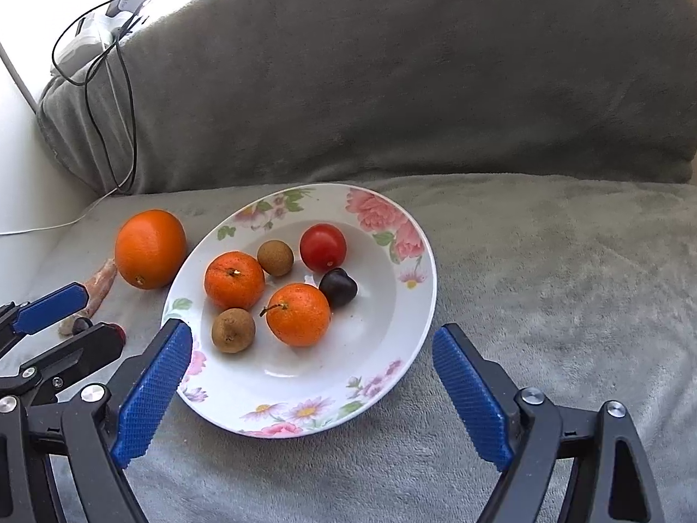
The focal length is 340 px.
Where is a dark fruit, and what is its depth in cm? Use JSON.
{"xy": [339, 289], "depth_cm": 19.8}
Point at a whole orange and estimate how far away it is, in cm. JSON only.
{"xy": [151, 240], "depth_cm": 25.1}
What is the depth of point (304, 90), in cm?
26.2
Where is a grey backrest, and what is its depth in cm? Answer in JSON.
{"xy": [466, 48], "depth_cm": 19.2}
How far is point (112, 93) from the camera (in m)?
0.311
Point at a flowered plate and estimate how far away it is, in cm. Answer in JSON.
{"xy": [272, 390], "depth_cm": 17.1}
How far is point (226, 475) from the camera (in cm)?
15.2
